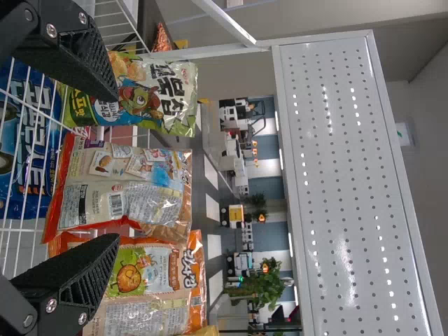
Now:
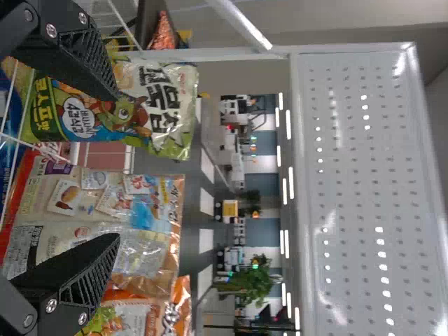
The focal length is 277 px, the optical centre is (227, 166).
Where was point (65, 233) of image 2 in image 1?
[104, 188]
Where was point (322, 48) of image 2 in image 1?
[297, 40]
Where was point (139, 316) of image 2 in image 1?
[163, 255]
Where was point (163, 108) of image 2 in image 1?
[171, 95]
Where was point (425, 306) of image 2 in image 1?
[391, 235]
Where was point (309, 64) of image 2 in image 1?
[287, 53]
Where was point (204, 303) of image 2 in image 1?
[216, 309]
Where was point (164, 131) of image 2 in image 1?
[173, 114]
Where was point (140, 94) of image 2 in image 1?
[152, 85]
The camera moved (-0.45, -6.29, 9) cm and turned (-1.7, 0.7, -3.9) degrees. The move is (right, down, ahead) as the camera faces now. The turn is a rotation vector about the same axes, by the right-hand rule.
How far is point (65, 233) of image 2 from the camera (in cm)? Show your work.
Same point in image 1: (104, 188)
Lens distortion: small
Corrected for the turn = (104, 188) rotated by (1.7, -0.7, 3.9) degrees = (99, 171)
Shift in y = 171 − 233 = -62 px
Pixels from centre = 171 − 166 = 5 px
Depth = (focal length × move down − pixels from centre × move ahead) ÷ shift = (277 × (-6.29) − 5 × 9) ÷ (-62) = (-1742.33 − 45) ÷ (-62) = -1787.33 ÷ (-62) = 28.8 cm
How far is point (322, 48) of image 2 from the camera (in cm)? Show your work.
Same point in image 1: (297, 40)
Lens distortion: small
Corrected for the turn = (297, 40) rotated by (1.7, -0.7, 3.9) degrees = (303, 35)
Shift in x = 303 − 322 = -19 px
Pixels from centre = 303 − 227 = 76 px
Depth = (focal length × move right − pixels from centre × move ahead) ÷ shift = (277 × (-0.45) − 76 × 9) ÷ (-19) = (-124.65 − 684) ÷ (-19) = -808.65 ÷ (-19) = 42.6 cm
